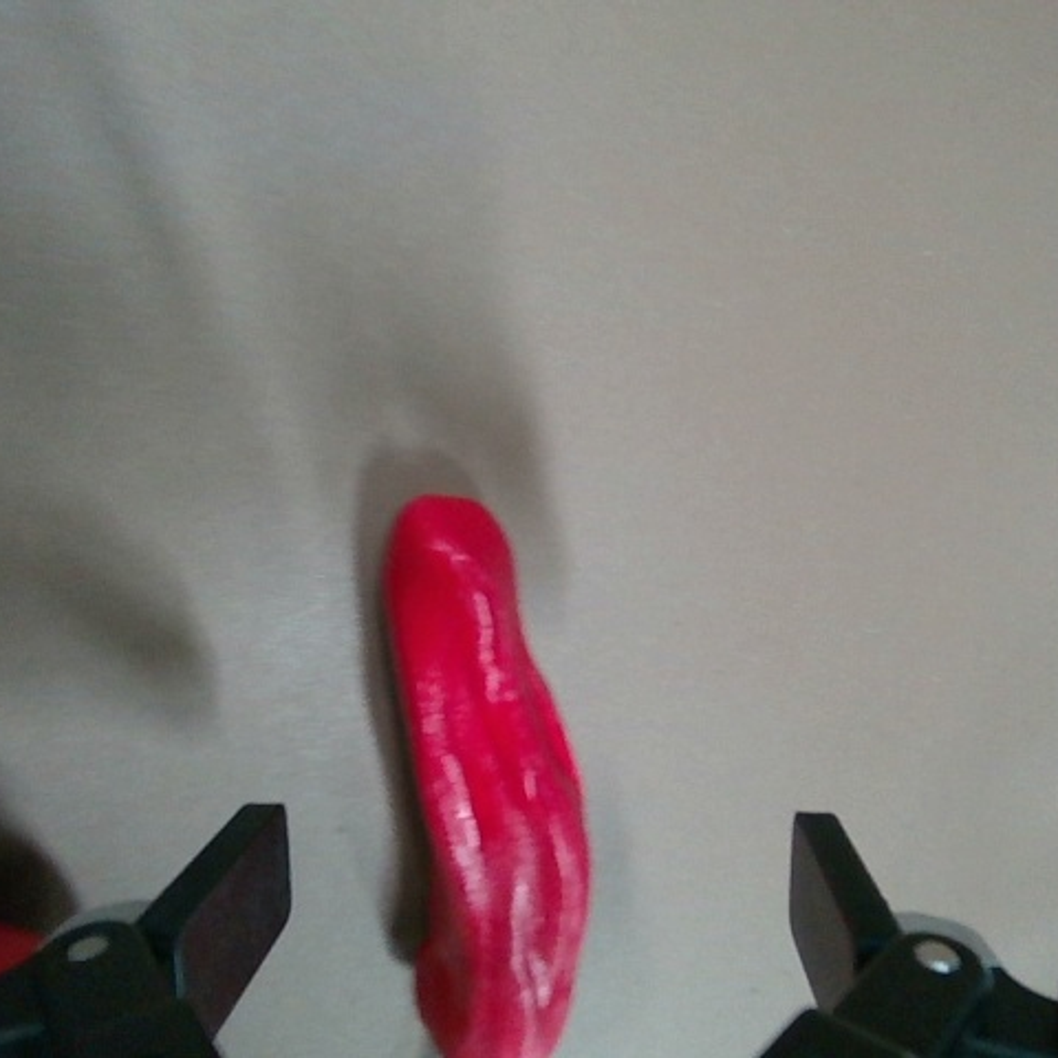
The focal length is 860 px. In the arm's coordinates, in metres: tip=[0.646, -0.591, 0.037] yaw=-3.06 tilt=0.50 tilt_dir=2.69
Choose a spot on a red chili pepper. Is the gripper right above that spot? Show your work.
Red chili pepper: pixel (492, 759)
Spot straight below the gripper: (515, 819)
Gap right in the image: about -0.003 m
Gap up in the image: about 0.013 m
Image right, in the arm's axes = (cos(yaw), sin(yaw)) = (cos(-3.06), sin(-3.06)) = (-0.997, -0.082)
Image up, in the arm's axes = (-sin(yaw), cos(yaw)) = (0.082, -0.997)
Move = gap right * image right + gap up * image up = -0.003 * (-0.997, -0.082) + 0.013 * (0.082, -0.997) = (0.004, -0.013) m
Goal = tip + move = (0.646, -0.591) + (0.004, -0.013) = (0.650, -0.604) m
Length of the move = sqrt(0.004^2 + (-0.013)^2) = 0.014 m
Lined up (within 0.02 m)? 0.014 < 0.02, so yes
